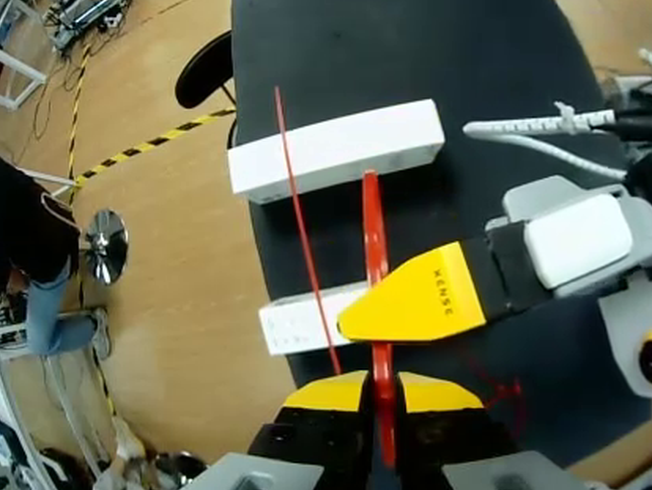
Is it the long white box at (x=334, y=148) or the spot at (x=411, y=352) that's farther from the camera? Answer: That would be the spot at (x=411, y=352).
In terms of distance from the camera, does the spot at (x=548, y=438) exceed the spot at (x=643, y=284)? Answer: yes
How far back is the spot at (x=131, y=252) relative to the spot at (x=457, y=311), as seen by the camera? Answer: It's 137.3 cm farther away.
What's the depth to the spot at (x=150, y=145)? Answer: 145.9 cm, roughly.
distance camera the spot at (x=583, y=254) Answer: The camera is 7.2 cm from the spot at (x=583, y=254).
